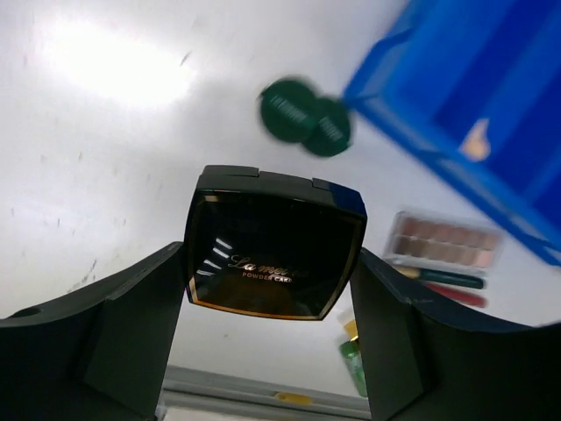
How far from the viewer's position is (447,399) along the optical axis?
6.6 cm

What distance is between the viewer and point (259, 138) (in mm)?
287

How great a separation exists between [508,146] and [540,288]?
201 mm

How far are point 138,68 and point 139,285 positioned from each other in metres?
0.21

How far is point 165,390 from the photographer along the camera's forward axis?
1.121 ft

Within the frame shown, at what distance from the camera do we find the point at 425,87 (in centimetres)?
30.0

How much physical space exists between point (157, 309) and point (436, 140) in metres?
0.20

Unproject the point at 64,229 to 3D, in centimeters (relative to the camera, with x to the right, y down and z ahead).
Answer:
(-17.4, 1.3, 27.5)

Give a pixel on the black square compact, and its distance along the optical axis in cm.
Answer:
(273, 254), 12.8 cm

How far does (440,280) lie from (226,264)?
11.98 inches

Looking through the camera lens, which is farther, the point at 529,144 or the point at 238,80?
the point at 529,144

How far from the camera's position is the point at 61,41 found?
239mm

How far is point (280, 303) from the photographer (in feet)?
0.46

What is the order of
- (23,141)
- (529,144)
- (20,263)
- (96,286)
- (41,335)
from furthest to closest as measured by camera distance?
1. (529,144)
2. (20,263)
3. (23,141)
4. (96,286)
5. (41,335)

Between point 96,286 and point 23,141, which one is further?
point 23,141

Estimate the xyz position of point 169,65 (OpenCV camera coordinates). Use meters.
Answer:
(-0.083, -0.111, 0.257)

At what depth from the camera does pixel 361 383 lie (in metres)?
0.38

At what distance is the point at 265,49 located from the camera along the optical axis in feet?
0.88
